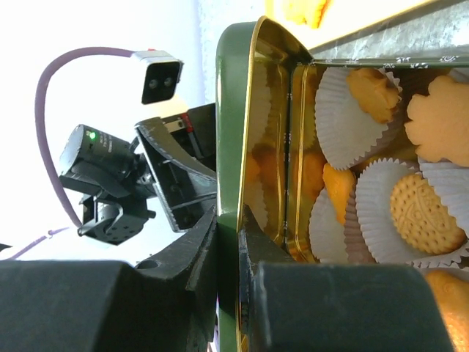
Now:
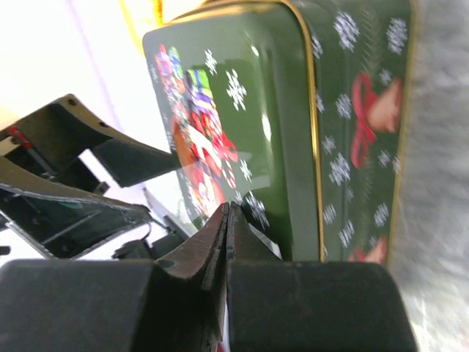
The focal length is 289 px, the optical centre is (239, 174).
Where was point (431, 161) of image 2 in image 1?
out of view
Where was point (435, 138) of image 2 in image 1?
out of view
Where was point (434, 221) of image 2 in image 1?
out of view
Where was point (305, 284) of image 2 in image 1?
on the gripper
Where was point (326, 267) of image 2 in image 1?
on the gripper
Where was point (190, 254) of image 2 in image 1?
on the gripper
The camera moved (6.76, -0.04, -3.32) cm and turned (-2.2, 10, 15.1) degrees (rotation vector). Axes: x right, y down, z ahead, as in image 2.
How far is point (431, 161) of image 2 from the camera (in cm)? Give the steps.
Match in image 1: out of view, so can't triangulate
Estimated depth ≈ 12.4 cm
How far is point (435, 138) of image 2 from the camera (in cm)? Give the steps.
Match in image 1: out of view, so can't triangulate
Estimated depth ≈ 11.9 cm
